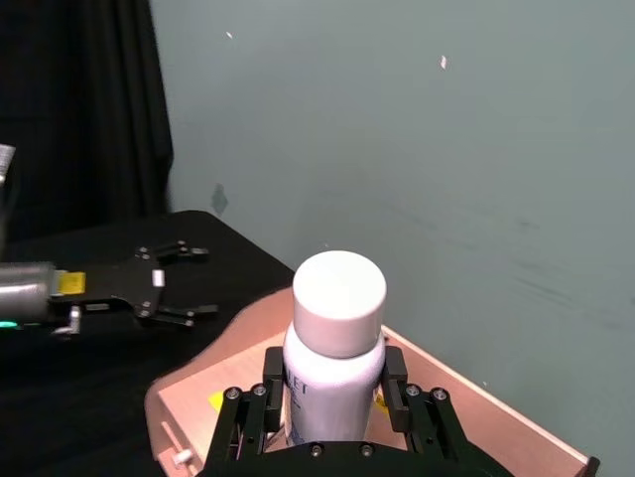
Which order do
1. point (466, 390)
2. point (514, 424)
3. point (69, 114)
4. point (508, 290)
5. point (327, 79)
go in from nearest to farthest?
point (514, 424)
point (466, 390)
point (508, 290)
point (327, 79)
point (69, 114)

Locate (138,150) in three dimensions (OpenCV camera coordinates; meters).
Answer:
(-0.422, -0.210, 0.928)

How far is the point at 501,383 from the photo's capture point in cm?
45.7

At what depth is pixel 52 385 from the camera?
42.9 centimetres

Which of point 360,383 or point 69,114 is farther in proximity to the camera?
point 69,114

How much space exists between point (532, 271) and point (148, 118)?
871mm

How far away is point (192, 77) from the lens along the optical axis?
2.690 feet

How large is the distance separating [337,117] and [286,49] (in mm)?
148

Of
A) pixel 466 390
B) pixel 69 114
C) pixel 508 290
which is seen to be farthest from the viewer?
pixel 69 114

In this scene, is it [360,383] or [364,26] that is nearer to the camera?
[360,383]

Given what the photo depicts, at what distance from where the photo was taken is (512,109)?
1.255 feet

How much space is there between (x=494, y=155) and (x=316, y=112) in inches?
10.90

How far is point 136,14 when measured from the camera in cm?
85.8

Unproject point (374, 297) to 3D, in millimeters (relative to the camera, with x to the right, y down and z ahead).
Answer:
(20, 20, 133)

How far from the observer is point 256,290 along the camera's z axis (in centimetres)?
64.1

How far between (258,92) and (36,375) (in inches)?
20.37

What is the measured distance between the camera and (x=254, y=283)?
65.9cm

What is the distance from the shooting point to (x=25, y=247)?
68.7cm

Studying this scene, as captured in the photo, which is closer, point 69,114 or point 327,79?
point 327,79

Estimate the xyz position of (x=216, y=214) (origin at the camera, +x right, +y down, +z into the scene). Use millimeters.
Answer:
(-223, -56, 885)

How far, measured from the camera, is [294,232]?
69.0 cm

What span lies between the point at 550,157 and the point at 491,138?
0.060 metres

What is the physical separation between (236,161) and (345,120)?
30.4cm
